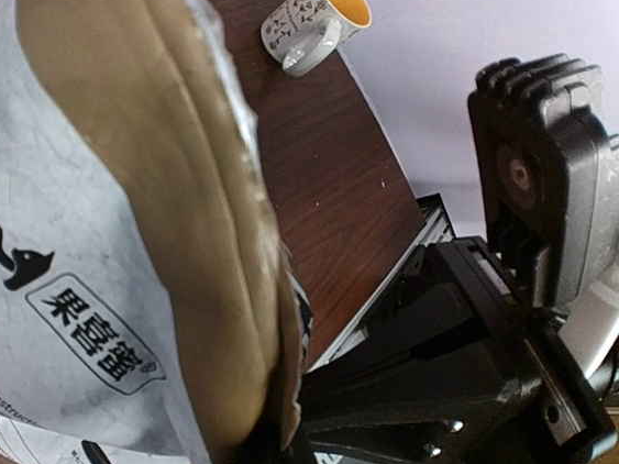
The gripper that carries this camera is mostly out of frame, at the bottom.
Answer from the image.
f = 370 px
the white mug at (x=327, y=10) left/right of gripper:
right
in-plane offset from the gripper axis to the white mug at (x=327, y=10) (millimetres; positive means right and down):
[49, -181]
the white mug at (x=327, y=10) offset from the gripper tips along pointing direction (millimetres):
354
